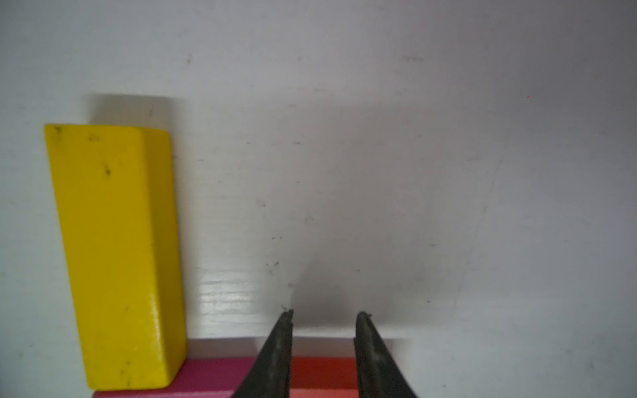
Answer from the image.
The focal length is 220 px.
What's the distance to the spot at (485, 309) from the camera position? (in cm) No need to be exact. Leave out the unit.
10

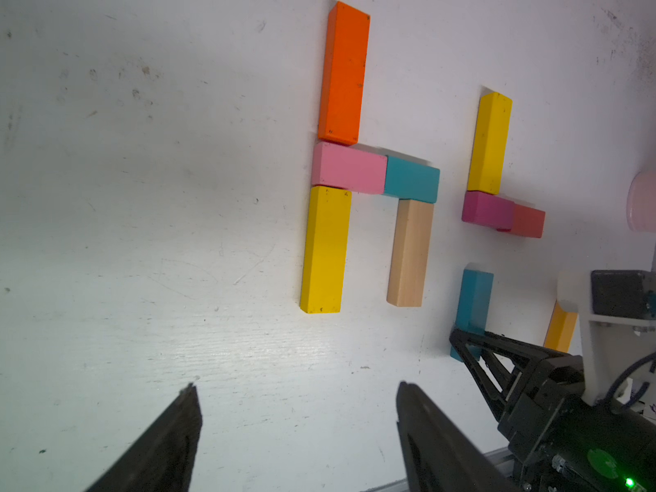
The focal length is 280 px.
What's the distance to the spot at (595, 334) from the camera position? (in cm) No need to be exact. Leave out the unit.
22

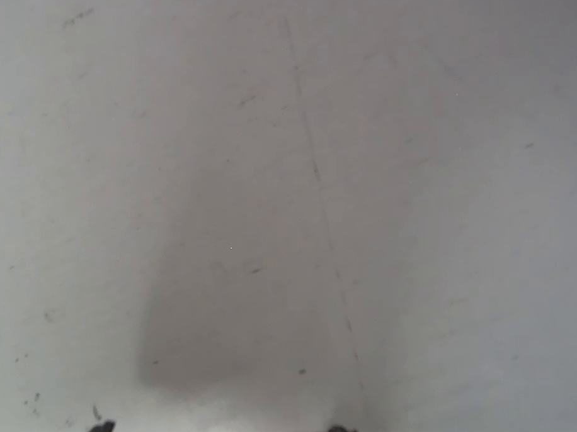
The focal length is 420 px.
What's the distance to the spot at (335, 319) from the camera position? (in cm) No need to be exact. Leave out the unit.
10

